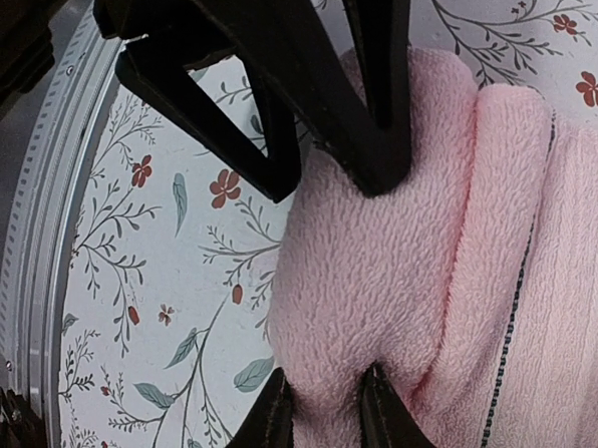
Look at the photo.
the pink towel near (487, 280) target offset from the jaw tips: 4.4 centimeters to the right, 3.2 centimeters up, 0.7 centimeters forward
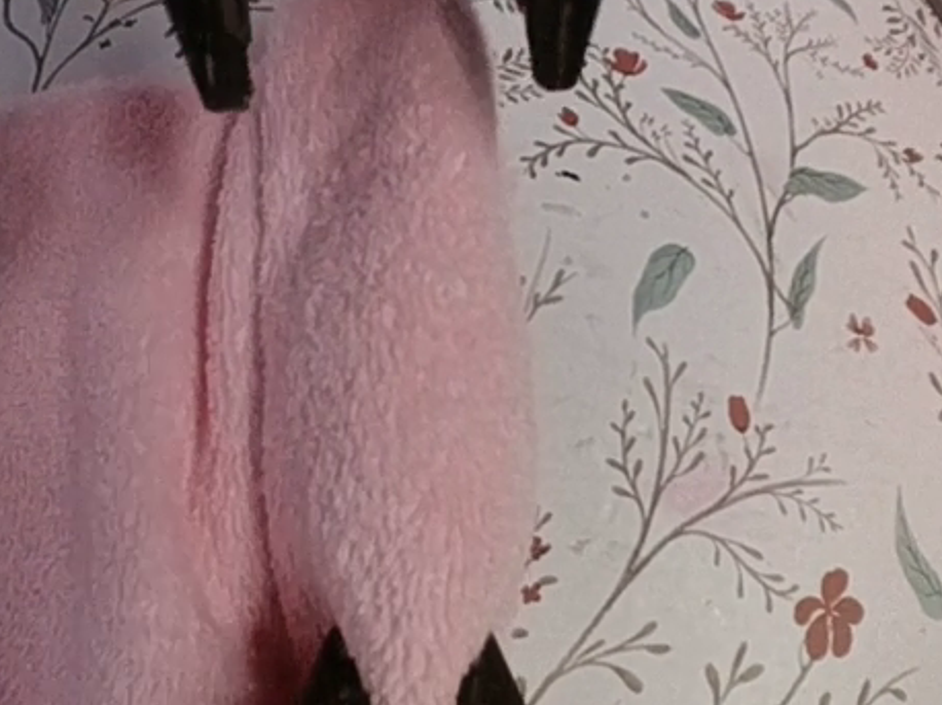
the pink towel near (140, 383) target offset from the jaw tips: 4.5 centimeters to the left, 2.7 centimeters up, 3.2 centimeters forward
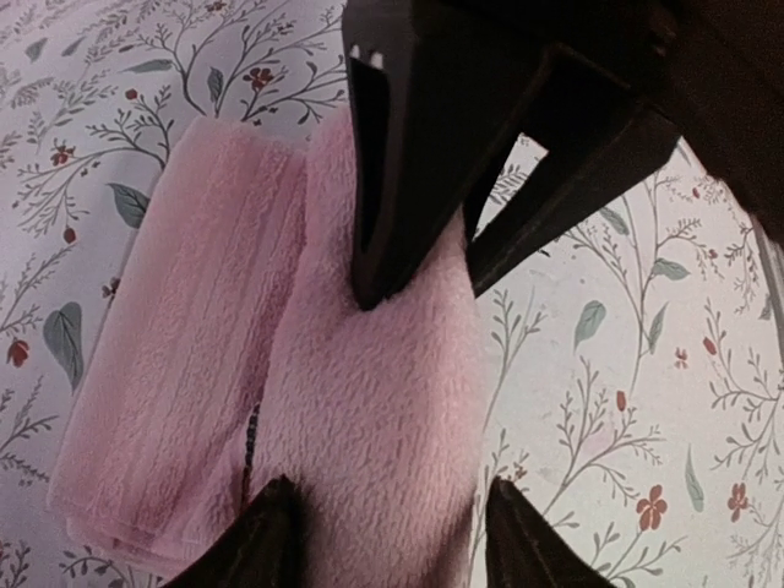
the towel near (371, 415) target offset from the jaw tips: 0.4 centimeters to the left, 2.5 centimeters up, 0.5 centimeters forward
